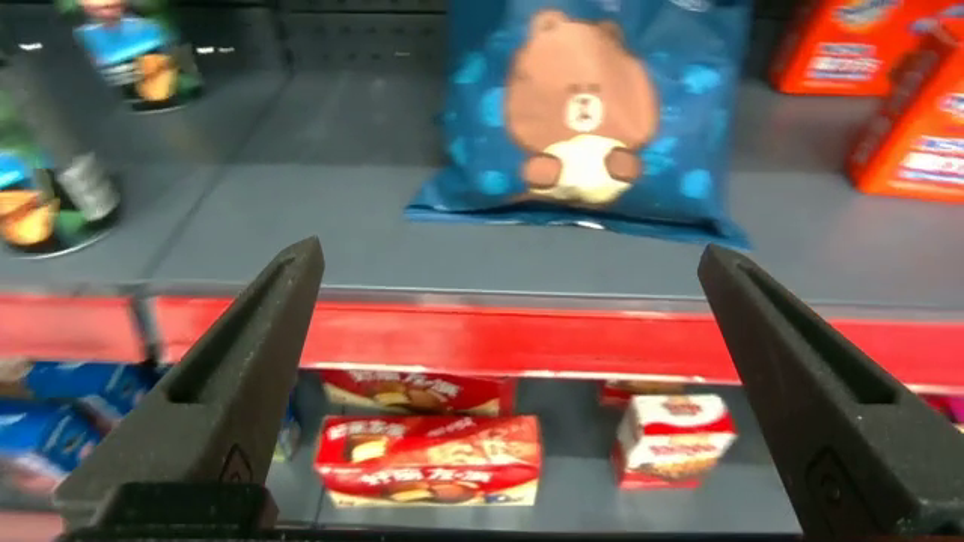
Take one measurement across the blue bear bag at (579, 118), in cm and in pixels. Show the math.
Real size ≈ 15.7 cm
Opposite edges: (442, 115), (729, 122)
Size in pixels = √((729 − 442)² + (122 − 115)²) = 287 px
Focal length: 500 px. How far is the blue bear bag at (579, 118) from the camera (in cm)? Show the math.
Distance from the camera = focal length × real size ÷ size in pixels = 500 × 15.7 ÷ 287 = 27.4 cm
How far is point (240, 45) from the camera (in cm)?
46.0
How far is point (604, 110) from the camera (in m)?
0.250
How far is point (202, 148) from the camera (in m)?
0.374
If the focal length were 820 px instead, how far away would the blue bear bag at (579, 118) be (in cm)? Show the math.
Distance from the camera = focal length × real size ÷ size in pixels = 820 × 15.7 ÷ 287 = 44.9 cm
